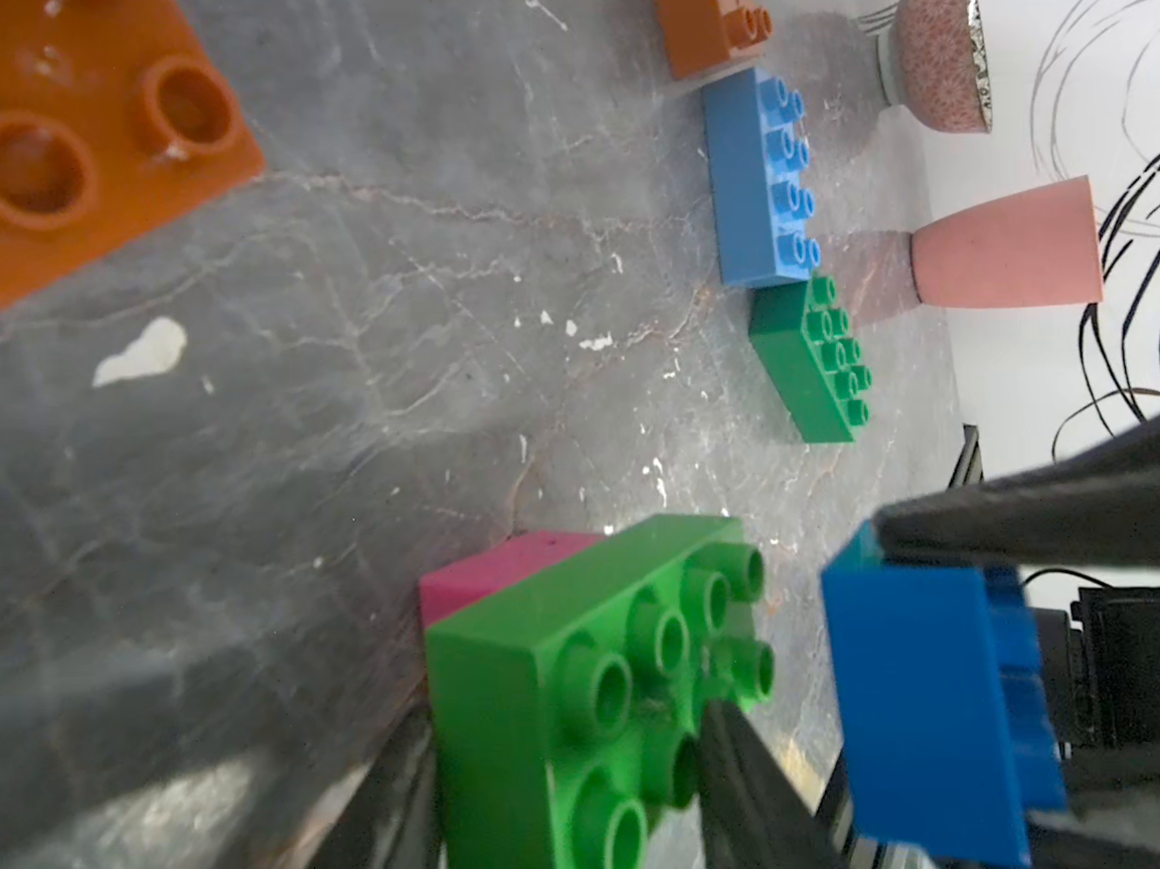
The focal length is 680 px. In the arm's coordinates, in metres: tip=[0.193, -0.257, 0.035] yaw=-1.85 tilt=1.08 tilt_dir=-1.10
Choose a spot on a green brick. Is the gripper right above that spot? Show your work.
Green brick: pixel (527, 647)
Going straight down, the gripper lands at: (566, 721)
Error right in the picture ≈ -0.020 m
Error up in the picture ≈ 0.014 m
Picture right, in the arm's axes = (cos(yaw), sin(yaw)) = (cos(-1.85), sin(-1.85)) = (-0.276, -0.961)
Picture up, in the arm's axes = (-sin(yaw), cos(yaw)) = (0.961, -0.276)
Move = error right · picture right + error up · picture up = -0.020 · (-0.276, -0.961) + 0.014 · (0.961, -0.276) = (0.019, 0.015) m
Target = tip + move = (0.193, -0.257) + (0.019, 0.015) = (0.212, -0.242) m
Length of the move = √(0.019² + 0.015²) = 0.024 m
Lined up (within 0.02 m)? 0.024 ≥ 0.02, so no
